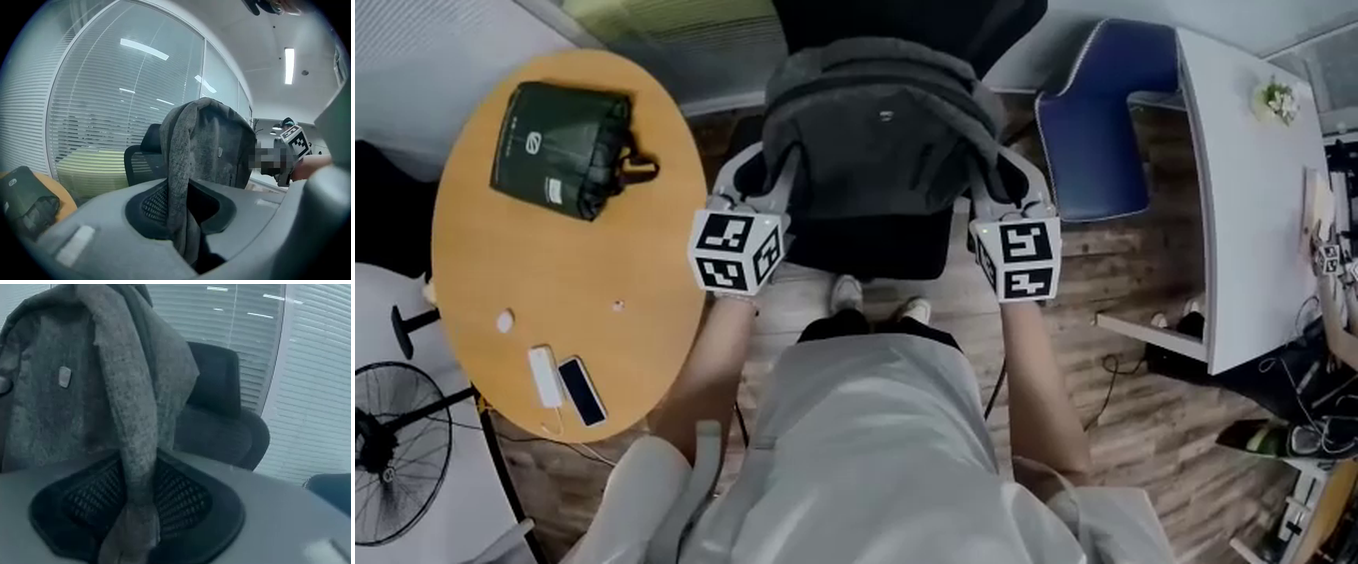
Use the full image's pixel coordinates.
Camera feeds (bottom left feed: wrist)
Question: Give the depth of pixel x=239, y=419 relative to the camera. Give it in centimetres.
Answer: 43.6 centimetres.

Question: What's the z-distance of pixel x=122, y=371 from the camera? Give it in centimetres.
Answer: Its depth is about 8.8 centimetres.

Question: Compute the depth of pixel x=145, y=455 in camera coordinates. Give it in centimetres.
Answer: Somewhere near 10.3 centimetres.

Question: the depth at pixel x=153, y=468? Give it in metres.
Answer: Its depth is about 0.108 metres.

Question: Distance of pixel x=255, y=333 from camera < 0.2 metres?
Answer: no

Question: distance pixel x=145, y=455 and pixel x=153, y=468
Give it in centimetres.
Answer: Straight line: 1.1 centimetres.

